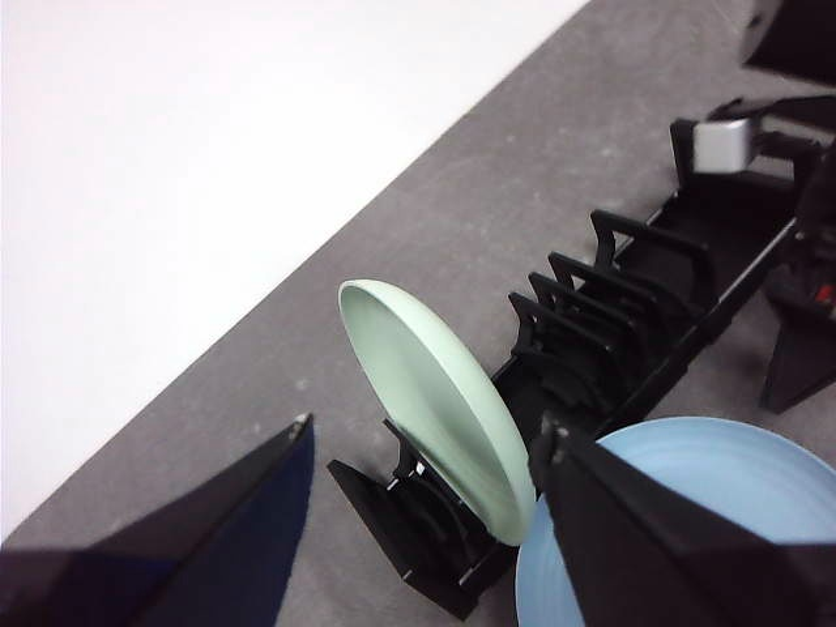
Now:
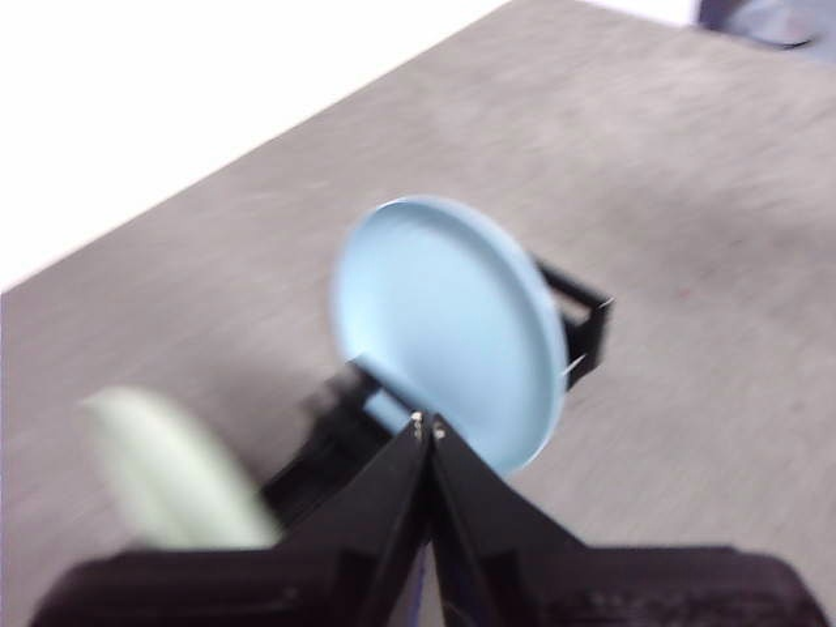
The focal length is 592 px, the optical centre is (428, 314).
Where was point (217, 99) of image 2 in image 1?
[412, 91]
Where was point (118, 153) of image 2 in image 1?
[343, 155]
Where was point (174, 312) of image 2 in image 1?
[402, 269]
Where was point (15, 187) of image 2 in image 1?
[276, 196]
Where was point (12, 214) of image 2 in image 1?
[277, 219]
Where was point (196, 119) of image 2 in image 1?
[398, 112]
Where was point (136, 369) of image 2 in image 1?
hidden
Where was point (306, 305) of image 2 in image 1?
[508, 239]
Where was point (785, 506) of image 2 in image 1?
out of view
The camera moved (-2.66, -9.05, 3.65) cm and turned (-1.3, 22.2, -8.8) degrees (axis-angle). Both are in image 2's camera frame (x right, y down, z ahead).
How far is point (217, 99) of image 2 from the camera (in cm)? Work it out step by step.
In image 1: (412, 91)
Lens distortion: small
Corrected for the turn = (412, 91) rotated by (1.3, -22.2, 8.8) degrees = (208, 38)
Parallax in y = 38 - 99 = -61 px
Pixels from centre = 38 - 314 = -276 px
Depth = (focal length * move down - pixels from centre * move ahead) / parallax = (592 * (-9.05) - (-276) * 3.65) / (-61) = (-5357.6 - (-1007.4)) / (-61) = -4350.2 / (-61) = 71.3 cm
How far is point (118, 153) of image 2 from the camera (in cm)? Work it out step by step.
In image 1: (343, 155)
Lens distortion: small
Corrected for the turn = (343, 155) rotated by (1.3, -22.2, 8.8) degrees = (113, 85)
Parallax in y = 85 - 153 = -68 px
Pixels from centre = 85 - 314 = -229 px
Depth = (focal length * move down - pixels from centre * move ahead) / parallax = (592 * (-9.05) - (-229) * 3.65) / (-68) = (-5357.6 - (-835.85)) / (-68) = -4521.75 / (-68) = 66.5 cm
